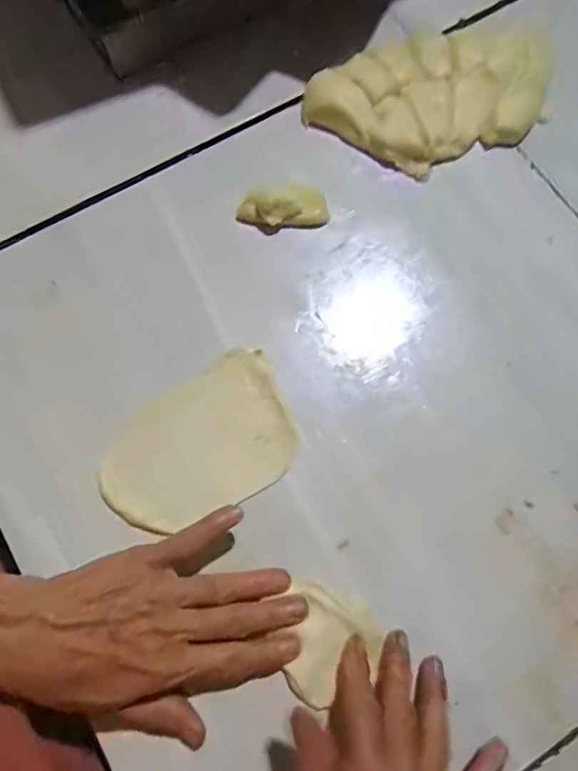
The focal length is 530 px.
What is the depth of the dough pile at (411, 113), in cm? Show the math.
Endpoints: (301, 116), (550, 84)
Actual span ≈ 21.3 cm
Span in pixels = √((550 − 301)² + (116 − 84)²) = 251 px
Depth = focal length × actual span ÷ span in pixels = 530 × 21.3 ÷ 251 = 45.0 cm
